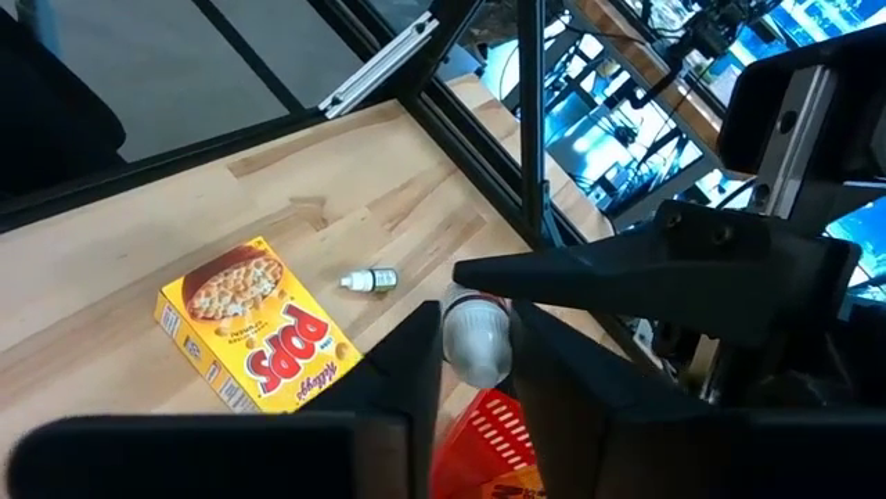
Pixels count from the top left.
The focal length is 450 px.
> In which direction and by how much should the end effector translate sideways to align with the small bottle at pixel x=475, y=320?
0.002 m to the left.
